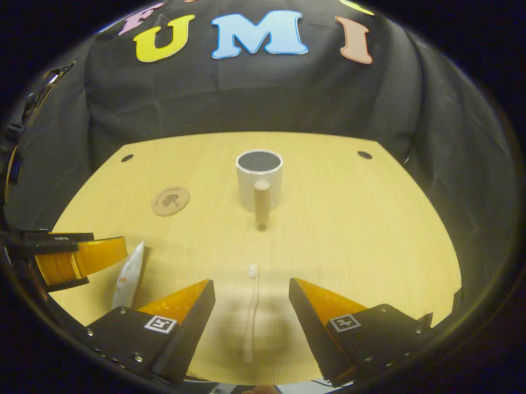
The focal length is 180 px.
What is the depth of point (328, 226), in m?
0.286
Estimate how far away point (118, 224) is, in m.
0.280
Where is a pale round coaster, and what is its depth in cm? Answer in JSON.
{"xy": [170, 201], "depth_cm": 33.6}
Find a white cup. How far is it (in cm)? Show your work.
Position in the image: (260, 163)
Endpoints: (238, 182), (281, 177)
Span in pixels = √((281 - 238)² + (182 - 177)²) = 43 px
Actual span ≈ 6.9 cm
Depth = focal length × actual span / span in pixels = 180 × 6.9 / 43 = 28.9 cm
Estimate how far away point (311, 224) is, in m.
0.292
